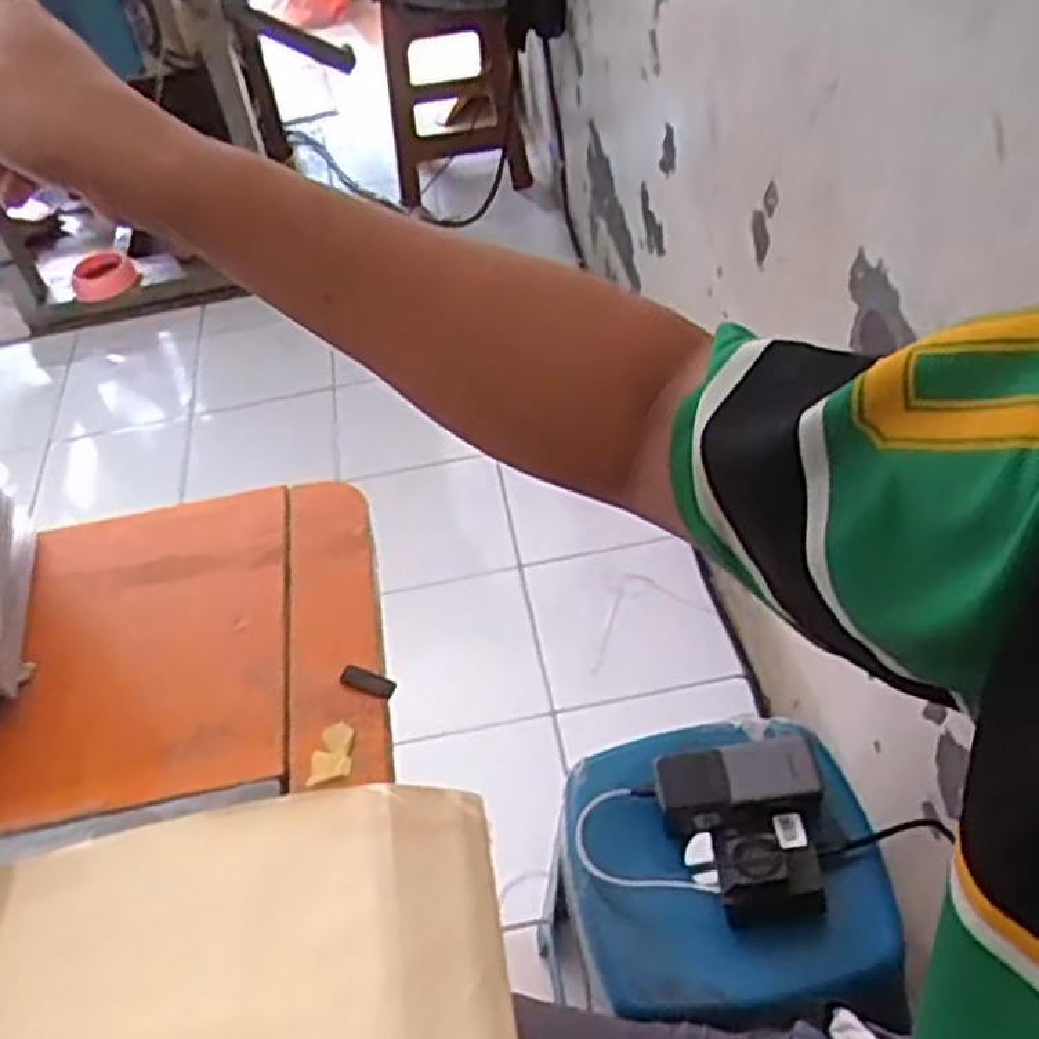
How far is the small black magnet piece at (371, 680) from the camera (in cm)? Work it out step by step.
Endpoints: (341, 673), (394, 692)
Real size ≈ 3.0 cm
Size in pixels = √((394 − 341)² + (692 − 673)²) = 56 px
Focal length ≈ 1000 px
Depth = focal length × real size ÷ size in pixels = 1000 × 3.0 ÷ 56 = 53.6 cm
